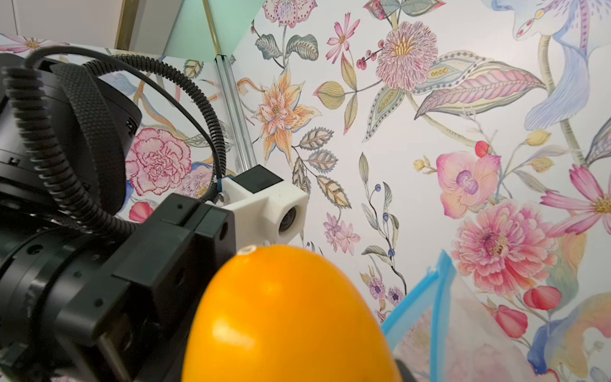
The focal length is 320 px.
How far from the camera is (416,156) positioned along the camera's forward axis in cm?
46.4

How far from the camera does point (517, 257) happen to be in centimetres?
37.8

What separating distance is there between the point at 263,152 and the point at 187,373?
0.711 meters

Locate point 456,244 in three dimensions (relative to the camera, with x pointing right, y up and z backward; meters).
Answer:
(0.209, -0.070, -0.433)

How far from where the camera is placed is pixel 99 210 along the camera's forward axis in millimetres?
139

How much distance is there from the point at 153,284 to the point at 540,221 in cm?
41.0

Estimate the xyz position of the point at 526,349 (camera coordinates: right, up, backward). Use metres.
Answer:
(0.273, -0.184, -0.381)

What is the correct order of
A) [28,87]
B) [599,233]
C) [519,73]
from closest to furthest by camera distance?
[28,87], [599,233], [519,73]

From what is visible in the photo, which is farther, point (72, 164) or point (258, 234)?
point (258, 234)

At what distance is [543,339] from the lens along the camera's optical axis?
36.6 cm

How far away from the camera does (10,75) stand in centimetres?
11.0

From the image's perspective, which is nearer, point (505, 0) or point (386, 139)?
point (505, 0)

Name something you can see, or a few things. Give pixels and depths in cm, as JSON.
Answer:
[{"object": "mango", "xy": [295, 371], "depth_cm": 6.4}]

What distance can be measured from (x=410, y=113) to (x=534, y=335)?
310 millimetres

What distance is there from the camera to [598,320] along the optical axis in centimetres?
32.8

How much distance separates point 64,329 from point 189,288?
0.042 m

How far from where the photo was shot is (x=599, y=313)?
32.7 centimetres

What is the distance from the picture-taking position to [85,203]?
0.434 ft
